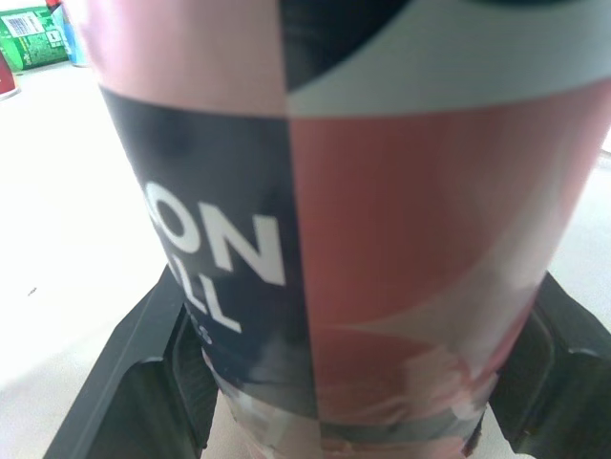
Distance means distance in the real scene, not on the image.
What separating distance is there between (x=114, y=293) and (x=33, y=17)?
0.498 metres

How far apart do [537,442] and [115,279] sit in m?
0.138

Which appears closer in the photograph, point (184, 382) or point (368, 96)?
point (368, 96)

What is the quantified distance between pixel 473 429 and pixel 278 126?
65 millimetres

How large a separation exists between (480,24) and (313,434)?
6.0cm

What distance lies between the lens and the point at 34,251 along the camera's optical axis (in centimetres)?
16.0

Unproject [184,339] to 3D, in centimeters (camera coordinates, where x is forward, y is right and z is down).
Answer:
(6.2, -2.0, 1.9)

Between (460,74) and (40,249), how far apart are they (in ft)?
0.592

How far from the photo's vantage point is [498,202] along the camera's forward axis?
45mm

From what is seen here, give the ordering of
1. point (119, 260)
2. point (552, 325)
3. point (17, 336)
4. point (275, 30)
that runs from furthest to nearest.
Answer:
point (119, 260) → point (17, 336) → point (552, 325) → point (275, 30)

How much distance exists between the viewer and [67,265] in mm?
151

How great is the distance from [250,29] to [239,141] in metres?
0.011

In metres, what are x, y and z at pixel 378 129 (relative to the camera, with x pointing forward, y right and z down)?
(0.039, 0.007, -0.010)

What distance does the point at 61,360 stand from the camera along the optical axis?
11.3cm

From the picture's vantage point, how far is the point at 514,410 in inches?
2.57

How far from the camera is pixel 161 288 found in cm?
6.9

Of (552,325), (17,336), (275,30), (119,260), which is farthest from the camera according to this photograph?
(119,260)

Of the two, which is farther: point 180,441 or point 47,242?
point 47,242

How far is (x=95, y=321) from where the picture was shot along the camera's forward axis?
0.126m

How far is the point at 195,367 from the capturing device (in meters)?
0.065

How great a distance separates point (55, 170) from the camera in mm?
225

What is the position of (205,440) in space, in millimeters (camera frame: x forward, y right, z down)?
(71, -19, 41)

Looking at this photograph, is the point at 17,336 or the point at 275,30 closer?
the point at 275,30
